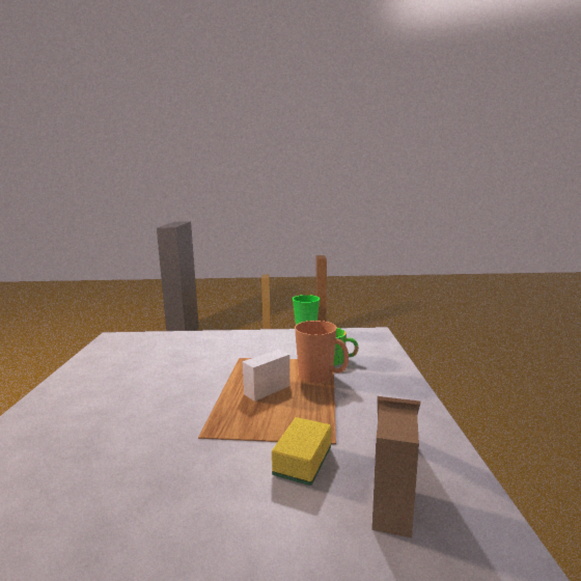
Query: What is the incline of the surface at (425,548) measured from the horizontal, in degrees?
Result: about 0°
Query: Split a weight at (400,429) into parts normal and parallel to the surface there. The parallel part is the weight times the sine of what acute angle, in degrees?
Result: about 0°
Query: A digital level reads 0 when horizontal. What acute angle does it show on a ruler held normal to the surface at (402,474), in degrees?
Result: about 0°
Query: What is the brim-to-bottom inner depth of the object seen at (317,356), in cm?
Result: about 10.9 cm
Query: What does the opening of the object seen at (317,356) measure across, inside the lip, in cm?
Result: about 8.5 cm
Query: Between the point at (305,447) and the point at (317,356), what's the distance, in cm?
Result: about 26.9 cm
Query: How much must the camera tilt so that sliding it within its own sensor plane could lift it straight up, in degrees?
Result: about 15°
